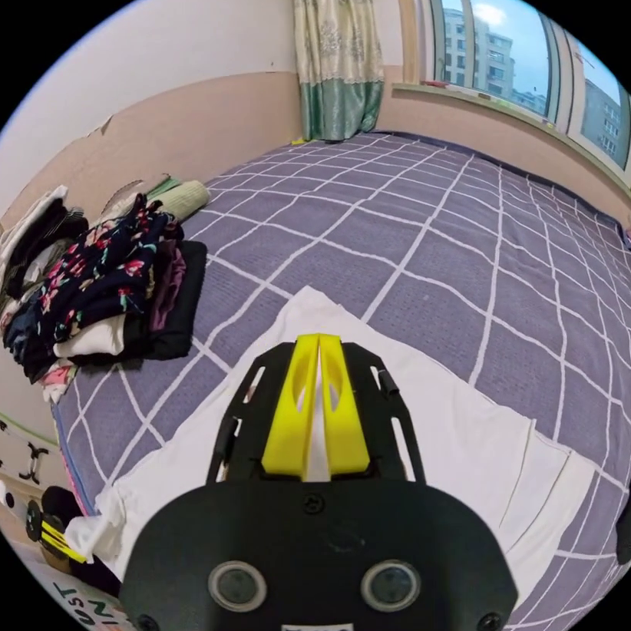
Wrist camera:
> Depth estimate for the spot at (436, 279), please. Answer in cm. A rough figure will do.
43
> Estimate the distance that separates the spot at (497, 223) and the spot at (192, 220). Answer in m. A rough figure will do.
1.28
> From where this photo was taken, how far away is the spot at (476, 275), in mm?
421
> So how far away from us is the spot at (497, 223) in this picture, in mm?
542
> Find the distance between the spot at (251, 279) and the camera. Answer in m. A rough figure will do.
0.55
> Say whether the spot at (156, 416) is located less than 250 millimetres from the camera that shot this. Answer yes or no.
No
